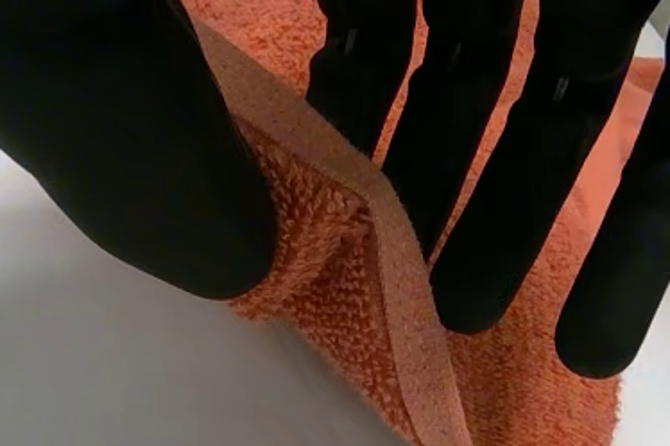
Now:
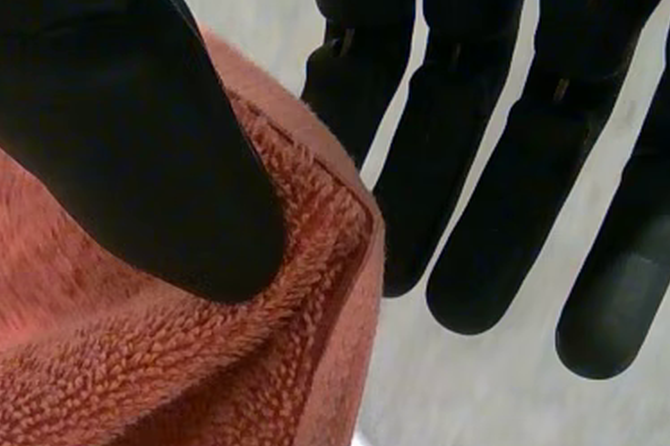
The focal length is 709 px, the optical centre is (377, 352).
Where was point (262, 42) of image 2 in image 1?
out of view
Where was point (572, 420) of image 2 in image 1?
out of view
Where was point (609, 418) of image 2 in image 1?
out of view
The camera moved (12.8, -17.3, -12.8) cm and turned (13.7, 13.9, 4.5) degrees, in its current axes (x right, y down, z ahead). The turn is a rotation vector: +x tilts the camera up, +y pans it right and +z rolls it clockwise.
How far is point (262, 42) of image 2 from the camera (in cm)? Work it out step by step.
In image 1: out of view, so can't triangulate
Estimated depth ≈ 80.2 cm
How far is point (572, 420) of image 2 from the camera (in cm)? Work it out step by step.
In image 1: out of view, so can't triangulate
Estimated depth ≈ 68.4 cm
